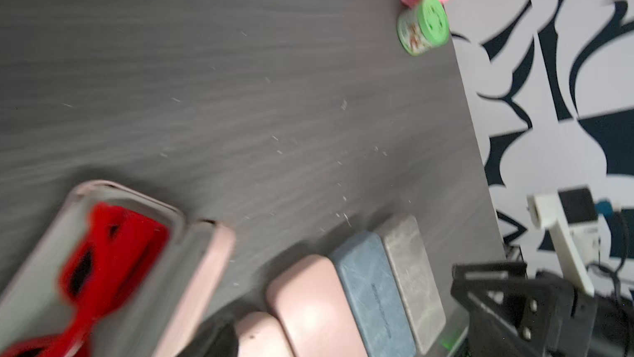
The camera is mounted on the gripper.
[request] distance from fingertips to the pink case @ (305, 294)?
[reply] 17.8 cm
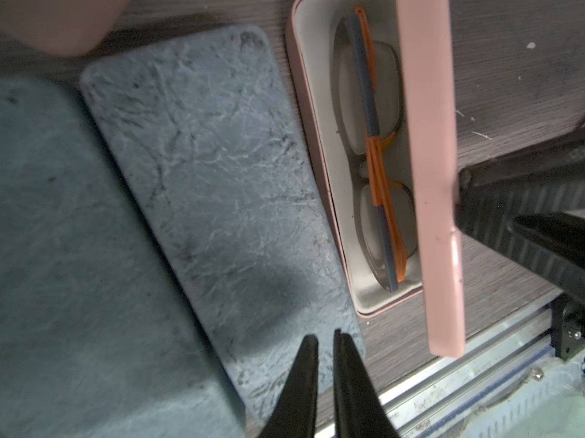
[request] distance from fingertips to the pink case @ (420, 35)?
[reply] 10.6 cm
